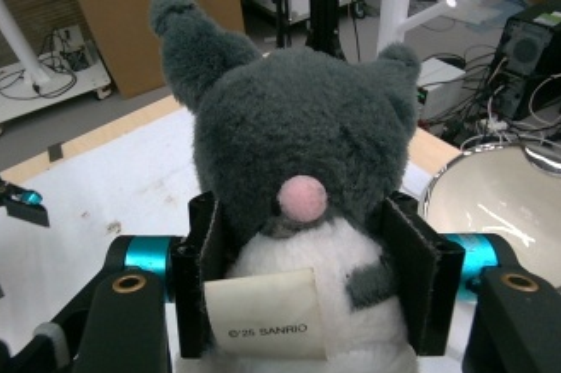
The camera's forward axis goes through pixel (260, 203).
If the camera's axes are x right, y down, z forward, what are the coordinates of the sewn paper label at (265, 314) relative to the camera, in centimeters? (0.1, 2.0, 6.8)
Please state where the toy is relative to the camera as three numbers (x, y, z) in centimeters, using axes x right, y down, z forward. (1.0, -1.8, 7.9)
